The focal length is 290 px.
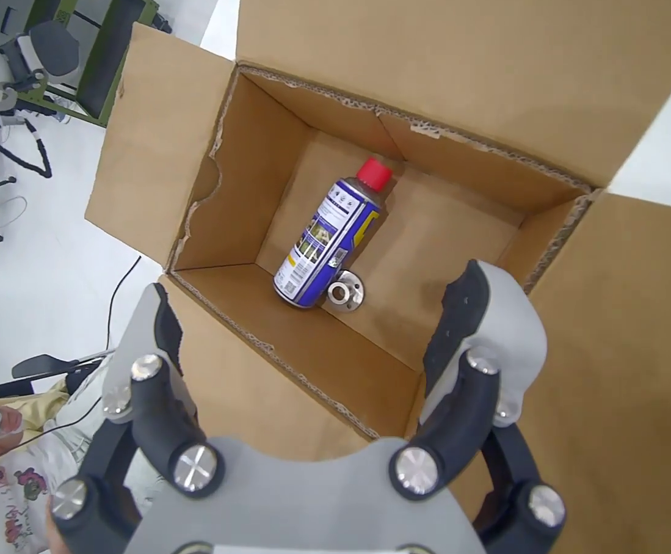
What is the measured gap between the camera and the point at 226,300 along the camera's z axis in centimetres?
32.0

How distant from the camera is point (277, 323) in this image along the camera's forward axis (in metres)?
0.328

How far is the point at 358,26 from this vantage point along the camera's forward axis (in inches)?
7.42

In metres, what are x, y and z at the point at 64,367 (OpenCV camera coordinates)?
(-0.760, 0.256, 0.739)

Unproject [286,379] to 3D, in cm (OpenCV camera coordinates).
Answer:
(-4.6, 9.2, 26.0)

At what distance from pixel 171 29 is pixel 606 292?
2.032 meters

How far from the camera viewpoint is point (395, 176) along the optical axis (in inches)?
14.06

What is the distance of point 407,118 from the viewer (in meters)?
0.199

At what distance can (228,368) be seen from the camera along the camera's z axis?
0.901ft

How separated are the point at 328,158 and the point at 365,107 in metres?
0.182

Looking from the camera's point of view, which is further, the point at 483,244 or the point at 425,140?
the point at 483,244

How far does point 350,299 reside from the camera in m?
0.386

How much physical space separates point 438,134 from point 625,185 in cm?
23.5

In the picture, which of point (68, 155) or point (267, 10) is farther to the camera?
point (68, 155)

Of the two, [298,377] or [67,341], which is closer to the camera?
[298,377]

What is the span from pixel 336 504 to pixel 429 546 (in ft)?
0.056

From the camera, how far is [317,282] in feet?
1.172

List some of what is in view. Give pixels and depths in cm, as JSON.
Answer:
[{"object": "spray can", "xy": [330, 233], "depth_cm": 33.1}, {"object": "flange", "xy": [346, 291], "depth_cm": 37.7}, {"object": "box", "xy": [229, 200], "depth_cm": 34.1}]
